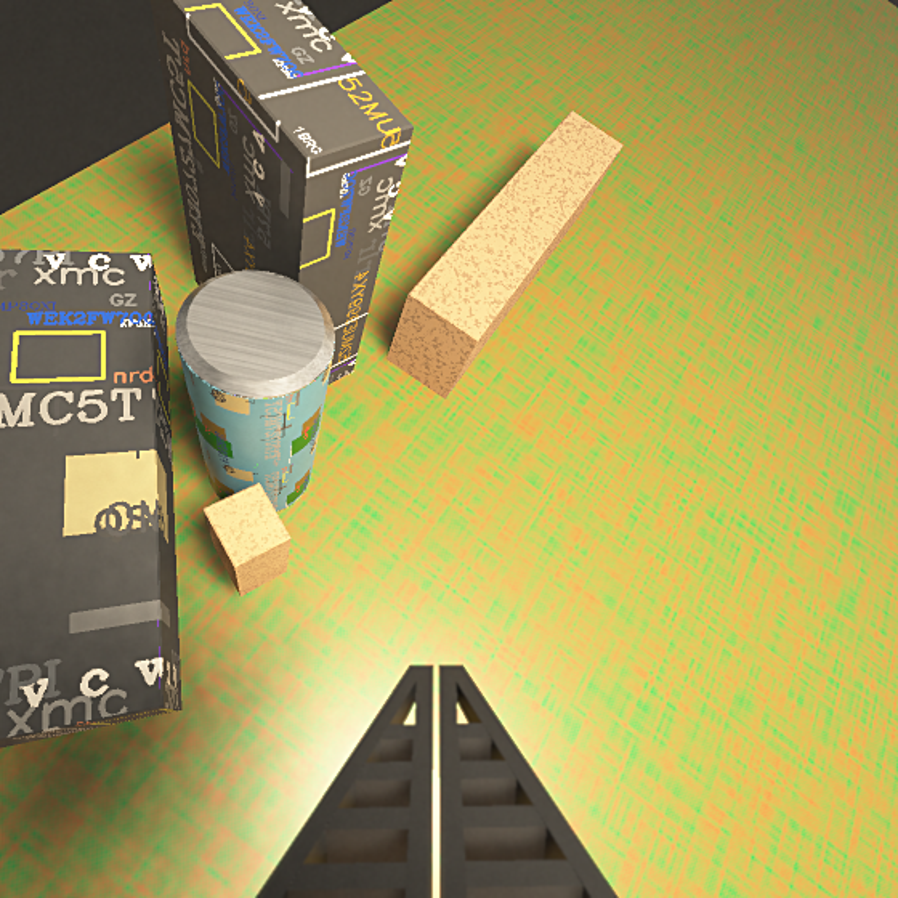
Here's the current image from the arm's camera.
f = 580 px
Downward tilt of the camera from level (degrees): 61
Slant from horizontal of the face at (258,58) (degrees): 0
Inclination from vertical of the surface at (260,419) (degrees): 0
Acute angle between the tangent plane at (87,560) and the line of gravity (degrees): 90
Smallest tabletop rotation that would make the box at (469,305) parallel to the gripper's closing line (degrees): 59
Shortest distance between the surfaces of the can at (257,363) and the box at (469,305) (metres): 0.079
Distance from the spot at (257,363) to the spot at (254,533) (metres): 0.079
